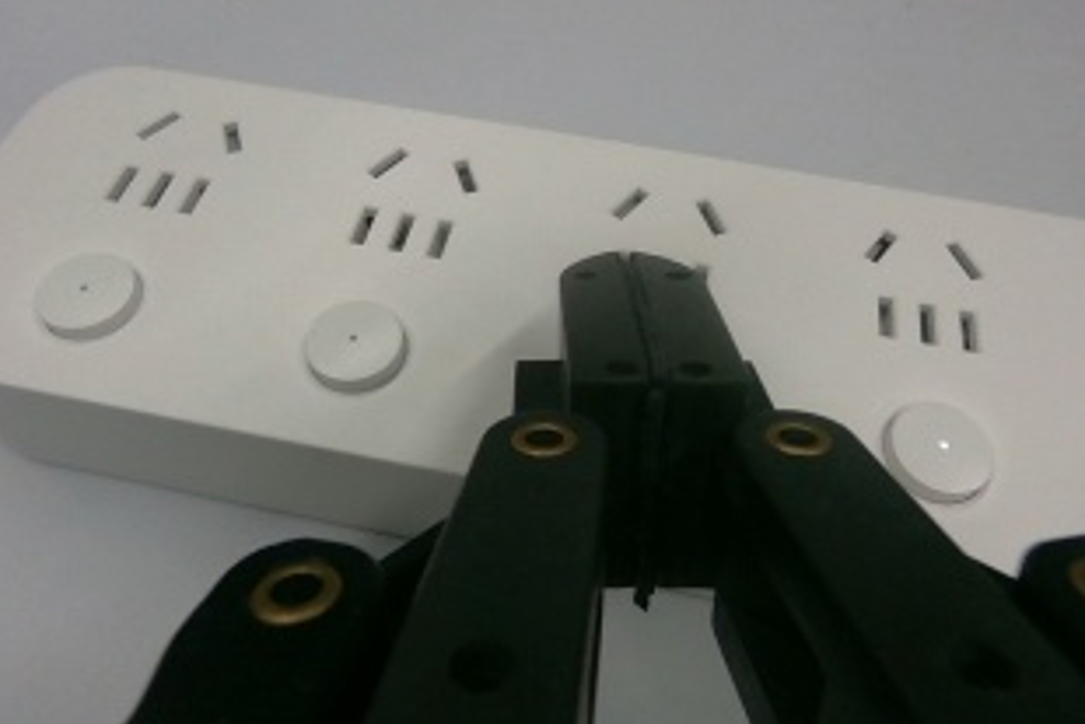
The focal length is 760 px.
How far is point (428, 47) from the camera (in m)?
0.195
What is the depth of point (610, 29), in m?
0.201
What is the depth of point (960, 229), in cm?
12.8
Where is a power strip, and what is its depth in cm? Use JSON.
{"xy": [222, 295], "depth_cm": 11.6}
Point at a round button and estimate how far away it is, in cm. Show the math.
Position in the image: (939, 449)
Edge pixels: (898, 413), (977, 492)
Apparent size = sqrt((977 - 898)^2 + (492 - 413)^2) = 112 px
Real size: about 1.5 cm
Depth = focal length * real size / apparent size = 760 * 1.5 / 112 = 10.2 cm
